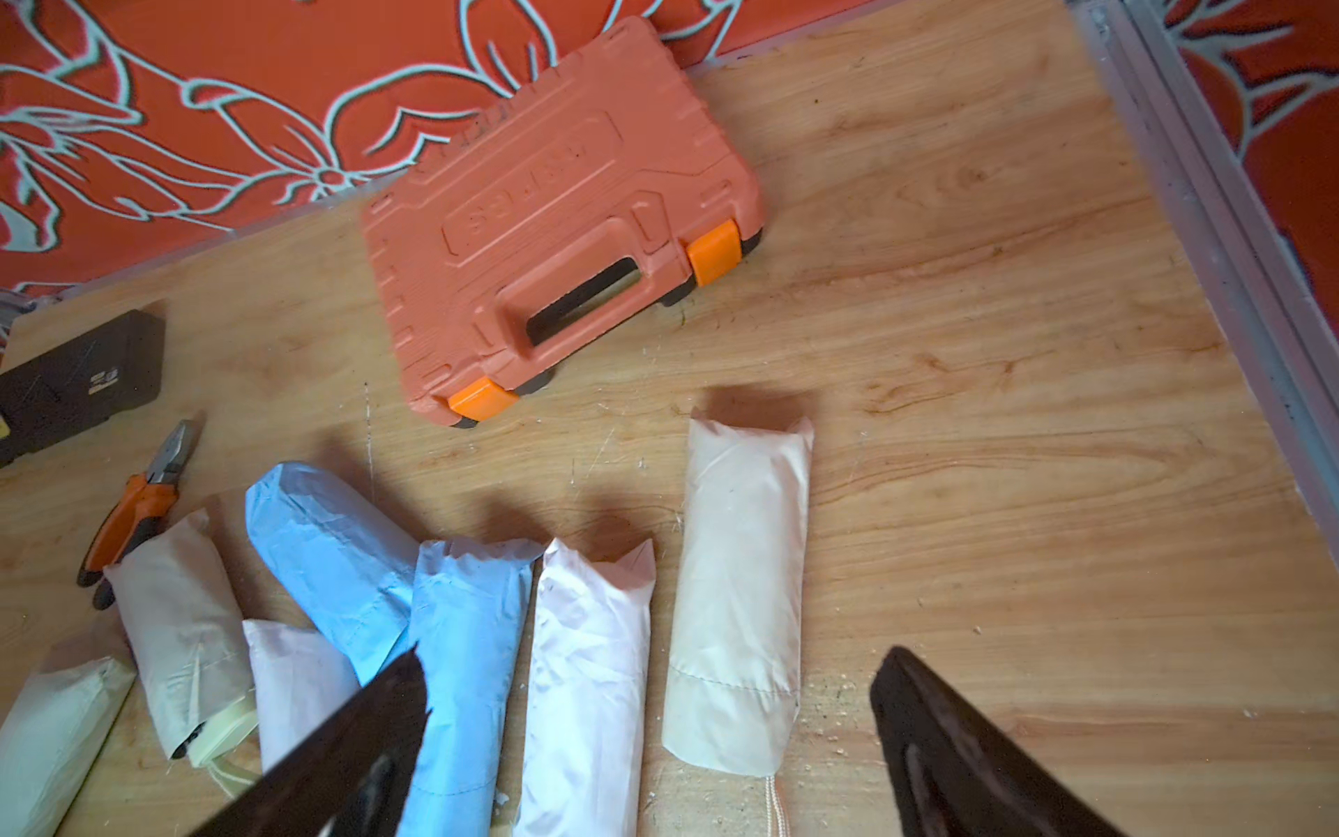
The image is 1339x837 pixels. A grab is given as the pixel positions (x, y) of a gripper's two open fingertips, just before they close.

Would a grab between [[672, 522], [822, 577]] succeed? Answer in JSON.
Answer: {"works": true}

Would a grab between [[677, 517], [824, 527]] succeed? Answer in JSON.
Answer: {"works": true}

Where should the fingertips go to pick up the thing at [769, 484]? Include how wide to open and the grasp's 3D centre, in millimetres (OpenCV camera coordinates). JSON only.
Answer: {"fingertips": [[668, 563], [822, 582]], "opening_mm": 88, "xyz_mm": [50, 88, 270]}

